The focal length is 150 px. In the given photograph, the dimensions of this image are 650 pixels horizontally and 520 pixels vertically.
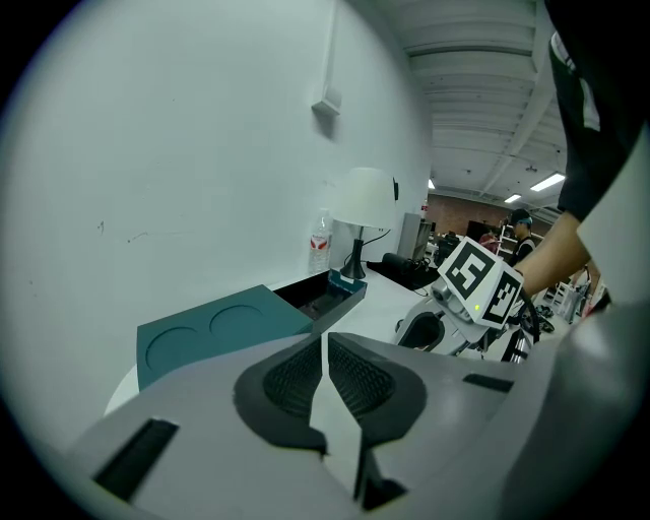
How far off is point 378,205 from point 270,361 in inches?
17.31

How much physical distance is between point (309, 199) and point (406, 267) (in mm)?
455

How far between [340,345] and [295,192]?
41.3 centimetres

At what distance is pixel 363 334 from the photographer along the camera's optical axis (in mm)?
294

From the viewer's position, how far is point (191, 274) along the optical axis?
0.27m

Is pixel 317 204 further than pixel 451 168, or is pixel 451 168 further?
pixel 451 168

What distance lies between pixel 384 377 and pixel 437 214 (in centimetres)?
572.2

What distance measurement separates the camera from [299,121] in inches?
13.10

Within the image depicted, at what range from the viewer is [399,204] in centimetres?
100.1

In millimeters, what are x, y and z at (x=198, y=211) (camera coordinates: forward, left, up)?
(254, 256, 100)

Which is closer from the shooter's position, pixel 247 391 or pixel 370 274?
pixel 247 391

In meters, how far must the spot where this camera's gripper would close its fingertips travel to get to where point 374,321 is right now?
0.27

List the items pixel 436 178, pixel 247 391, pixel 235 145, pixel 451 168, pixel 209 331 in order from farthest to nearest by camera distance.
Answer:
1. pixel 436 178
2. pixel 451 168
3. pixel 235 145
4. pixel 209 331
5. pixel 247 391

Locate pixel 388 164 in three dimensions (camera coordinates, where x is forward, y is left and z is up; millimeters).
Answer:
(736, -361, 542)

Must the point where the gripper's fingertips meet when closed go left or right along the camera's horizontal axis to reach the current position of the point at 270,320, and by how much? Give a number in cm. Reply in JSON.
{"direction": "left", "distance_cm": 8.8}

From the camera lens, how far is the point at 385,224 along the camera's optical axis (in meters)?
0.42

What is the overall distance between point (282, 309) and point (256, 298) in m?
0.06

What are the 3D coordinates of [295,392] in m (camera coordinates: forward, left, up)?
(0.065, 0.015, -0.069)

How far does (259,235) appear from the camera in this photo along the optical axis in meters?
0.37

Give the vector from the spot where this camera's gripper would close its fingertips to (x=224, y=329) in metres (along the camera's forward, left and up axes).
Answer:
(0.073, 0.147, -0.044)

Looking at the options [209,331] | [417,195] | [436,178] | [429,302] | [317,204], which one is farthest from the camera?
[436,178]

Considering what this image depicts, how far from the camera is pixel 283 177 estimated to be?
367 millimetres

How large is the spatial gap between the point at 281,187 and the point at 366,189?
23.1cm

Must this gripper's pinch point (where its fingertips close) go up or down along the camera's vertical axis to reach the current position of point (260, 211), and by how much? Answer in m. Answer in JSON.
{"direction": "up", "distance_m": 0.175}

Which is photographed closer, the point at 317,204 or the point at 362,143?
the point at 317,204

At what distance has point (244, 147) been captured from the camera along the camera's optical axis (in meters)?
0.27

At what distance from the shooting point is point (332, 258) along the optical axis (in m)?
0.61
